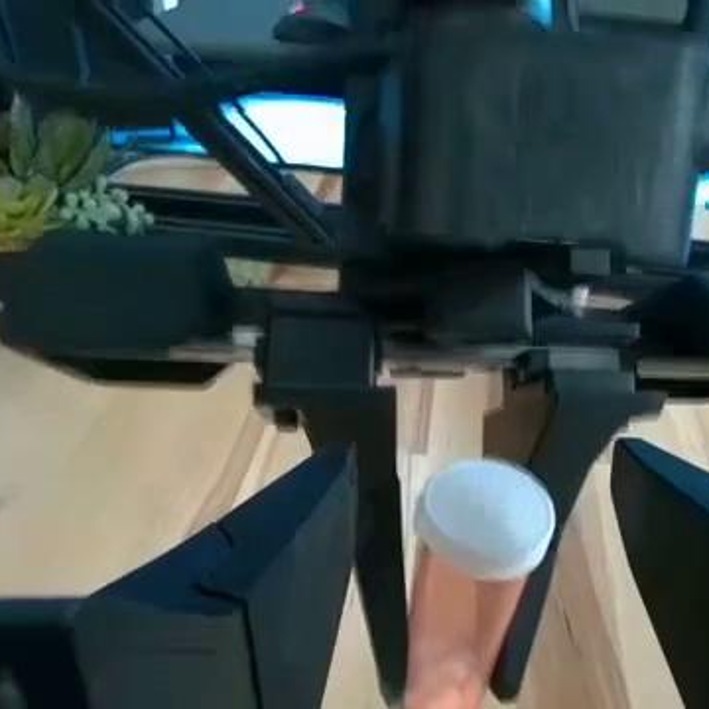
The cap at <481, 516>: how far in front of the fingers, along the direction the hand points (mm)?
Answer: 10mm
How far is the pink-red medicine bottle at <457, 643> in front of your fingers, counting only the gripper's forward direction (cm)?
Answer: 1.5cm
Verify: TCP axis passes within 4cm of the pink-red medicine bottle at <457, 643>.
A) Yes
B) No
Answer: B
